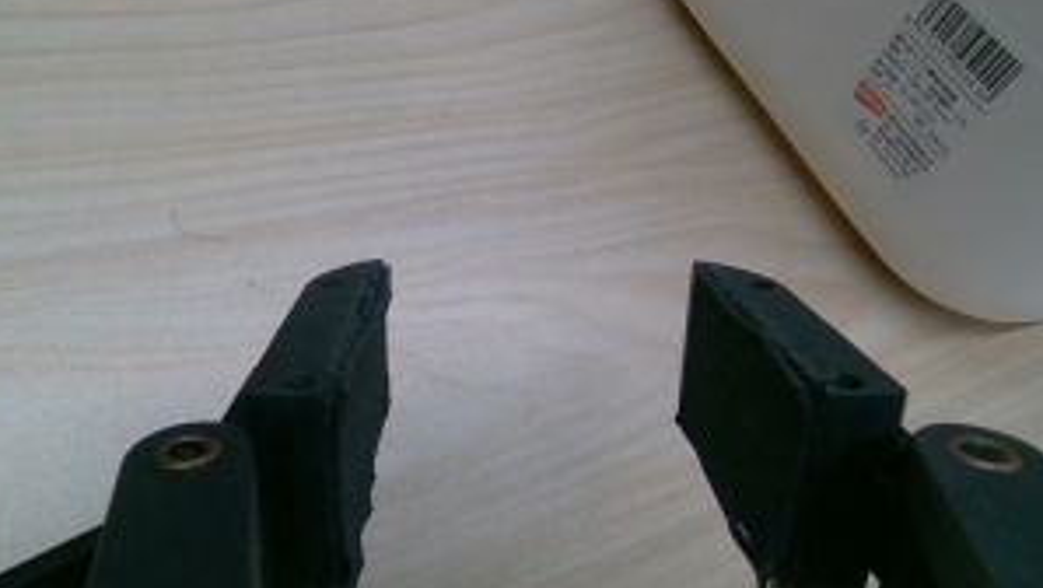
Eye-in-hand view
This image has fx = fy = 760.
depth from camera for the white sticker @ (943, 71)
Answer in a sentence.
In camera coordinates, the white sticker @ (943, 71) has a depth of 15.3 centimeters.
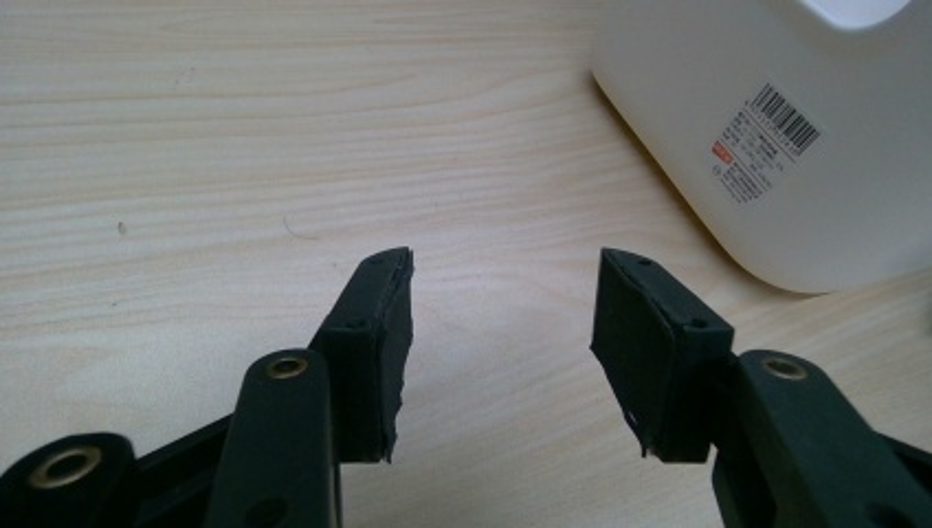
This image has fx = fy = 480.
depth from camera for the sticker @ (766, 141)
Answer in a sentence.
In camera coordinates, the sticker @ (766, 141) has a depth of 15.5 centimeters.
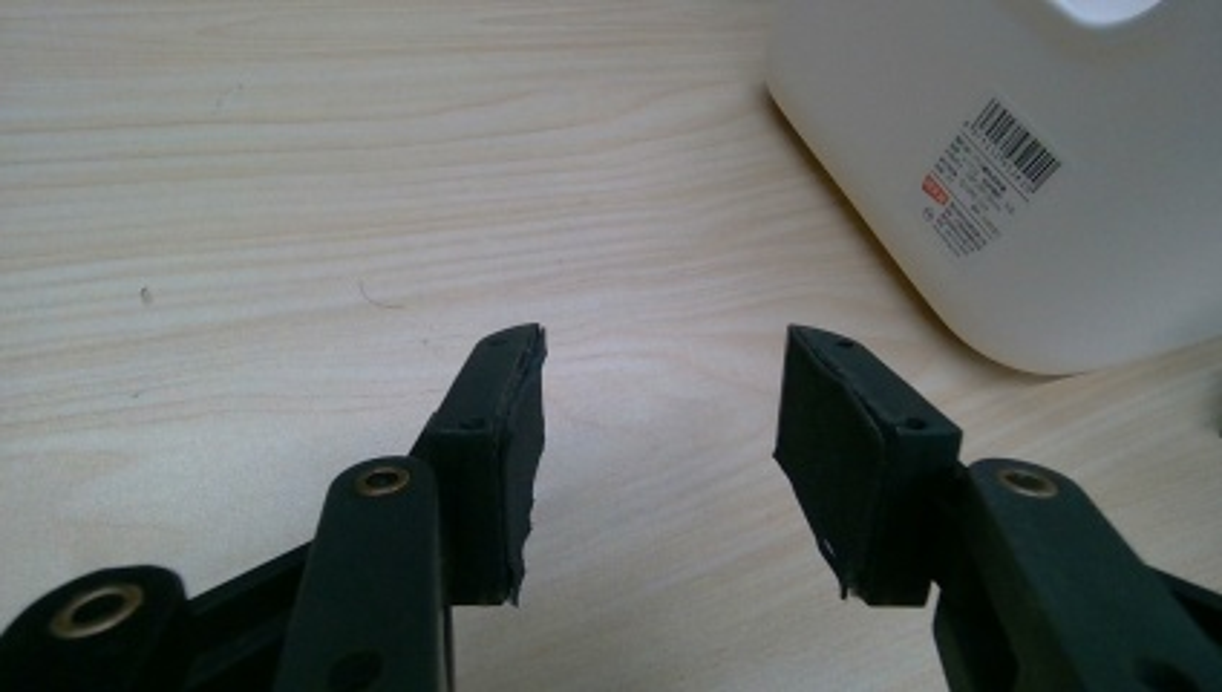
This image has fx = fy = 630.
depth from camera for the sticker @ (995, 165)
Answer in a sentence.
In camera coordinates, the sticker @ (995, 165) has a depth of 15.3 centimeters.
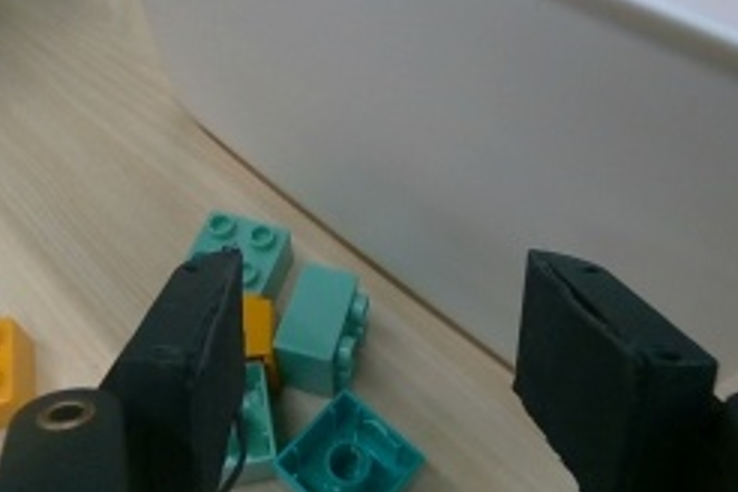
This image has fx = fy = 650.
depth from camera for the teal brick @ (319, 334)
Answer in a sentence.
In camera coordinates, the teal brick @ (319, 334) has a depth of 19.9 centimeters.
